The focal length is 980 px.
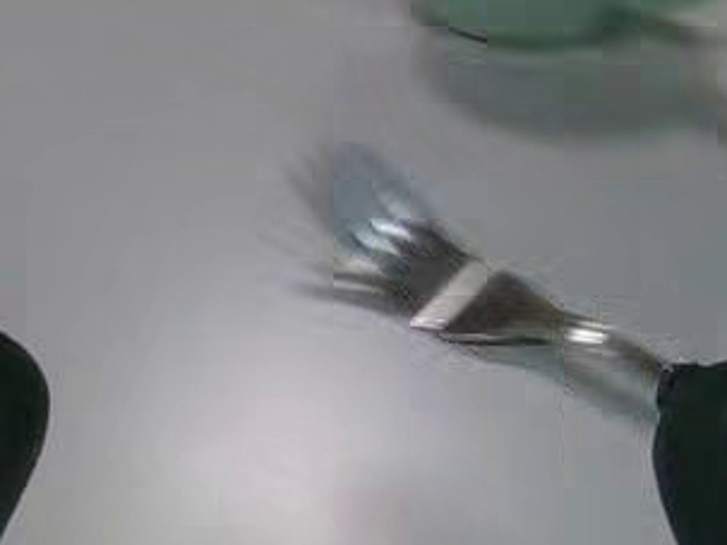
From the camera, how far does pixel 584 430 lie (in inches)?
8.14

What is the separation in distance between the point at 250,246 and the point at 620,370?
91 millimetres

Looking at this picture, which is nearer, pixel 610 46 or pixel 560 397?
pixel 560 397

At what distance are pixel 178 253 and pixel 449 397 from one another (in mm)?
76

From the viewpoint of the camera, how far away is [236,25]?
306 millimetres

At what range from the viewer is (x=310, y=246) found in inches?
9.47

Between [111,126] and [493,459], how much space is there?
0.143m

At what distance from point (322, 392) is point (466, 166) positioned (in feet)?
0.271

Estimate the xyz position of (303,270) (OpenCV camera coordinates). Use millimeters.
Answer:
(-14, 0, 235)

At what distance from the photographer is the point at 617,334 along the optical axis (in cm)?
22.5

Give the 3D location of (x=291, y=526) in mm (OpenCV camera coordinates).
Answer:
(-14, 50, 189)

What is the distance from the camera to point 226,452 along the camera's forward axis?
200 millimetres

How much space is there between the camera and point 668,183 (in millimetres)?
260

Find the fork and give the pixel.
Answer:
(473, 296)

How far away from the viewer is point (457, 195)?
0.255 metres

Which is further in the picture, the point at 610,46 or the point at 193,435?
the point at 610,46

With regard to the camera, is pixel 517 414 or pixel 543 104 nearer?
pixel 517 414

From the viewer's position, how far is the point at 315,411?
20.8 cm
